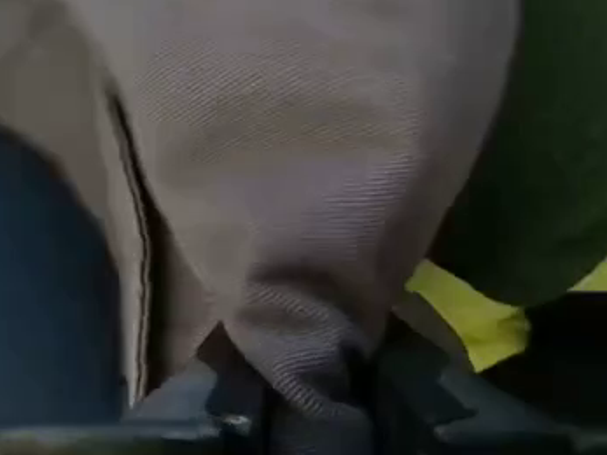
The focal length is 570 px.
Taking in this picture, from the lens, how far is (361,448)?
81 millimetres

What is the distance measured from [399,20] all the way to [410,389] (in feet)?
0.18

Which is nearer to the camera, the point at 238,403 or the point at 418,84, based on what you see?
the point at 238,403

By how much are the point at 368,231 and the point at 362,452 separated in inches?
1.21

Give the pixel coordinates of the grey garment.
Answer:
[280,128]

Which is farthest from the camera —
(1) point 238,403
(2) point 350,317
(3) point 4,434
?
(2) point 350,317

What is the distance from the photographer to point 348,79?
0.09 m

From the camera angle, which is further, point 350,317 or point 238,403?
point 350,317

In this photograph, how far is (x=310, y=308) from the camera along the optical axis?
8.1 centimetres

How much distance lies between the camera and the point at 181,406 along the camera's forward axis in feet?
0.20

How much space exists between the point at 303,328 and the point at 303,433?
1.4 cm

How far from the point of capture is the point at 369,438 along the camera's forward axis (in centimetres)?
8.0

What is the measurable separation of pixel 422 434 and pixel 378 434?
0.057 feet

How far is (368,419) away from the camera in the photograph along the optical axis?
80 millimetres

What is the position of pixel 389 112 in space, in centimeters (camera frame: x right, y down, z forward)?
(1.2, -1.7, 8.5)

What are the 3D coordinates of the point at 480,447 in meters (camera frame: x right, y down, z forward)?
(0.016, 0.020, 0.053)

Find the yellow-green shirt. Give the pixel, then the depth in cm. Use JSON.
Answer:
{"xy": [485, 326], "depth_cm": 29.3}

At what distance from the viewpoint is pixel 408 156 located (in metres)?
0.08

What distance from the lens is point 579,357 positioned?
0.30 metres
